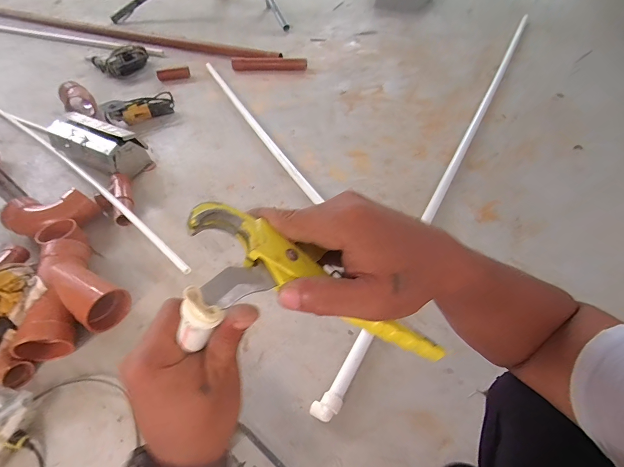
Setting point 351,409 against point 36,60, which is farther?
point 36,60

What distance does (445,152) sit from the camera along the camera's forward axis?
1.352 meters

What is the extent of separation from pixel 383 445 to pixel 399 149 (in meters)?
0.946

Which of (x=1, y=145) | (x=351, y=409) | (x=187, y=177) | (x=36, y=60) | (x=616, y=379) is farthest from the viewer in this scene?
(x=36, y=60)

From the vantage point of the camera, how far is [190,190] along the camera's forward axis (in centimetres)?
118.5

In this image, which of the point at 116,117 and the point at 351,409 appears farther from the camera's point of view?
the point at 116,117

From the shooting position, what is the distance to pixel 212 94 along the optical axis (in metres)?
1.605

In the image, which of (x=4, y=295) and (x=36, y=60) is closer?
(x=4, y=295)

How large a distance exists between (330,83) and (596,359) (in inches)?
69.47

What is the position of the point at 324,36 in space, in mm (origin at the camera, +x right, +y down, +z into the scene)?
(80, -1298, 2125)

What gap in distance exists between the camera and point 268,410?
27.46 inches

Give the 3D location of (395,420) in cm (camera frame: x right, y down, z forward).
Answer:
(17.9, 40.2, 69.4)

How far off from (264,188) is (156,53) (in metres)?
1.442

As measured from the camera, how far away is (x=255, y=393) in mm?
712

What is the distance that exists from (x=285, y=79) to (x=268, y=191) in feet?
2.695

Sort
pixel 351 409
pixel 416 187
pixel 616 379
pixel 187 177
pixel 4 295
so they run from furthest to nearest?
pixel 187 177 > pixel 416 187 > pixel 4 295 > pixel 351 409 > pixel 616 379

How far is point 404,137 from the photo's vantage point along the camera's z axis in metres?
1.251

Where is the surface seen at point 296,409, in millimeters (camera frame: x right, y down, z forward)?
(-35, 387, 710)

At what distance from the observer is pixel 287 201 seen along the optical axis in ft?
3.611

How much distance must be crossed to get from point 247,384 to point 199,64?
5.791ft

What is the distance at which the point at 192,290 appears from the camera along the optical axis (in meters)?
0.174

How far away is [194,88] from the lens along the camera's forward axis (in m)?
1.642

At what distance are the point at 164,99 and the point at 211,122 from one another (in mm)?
271
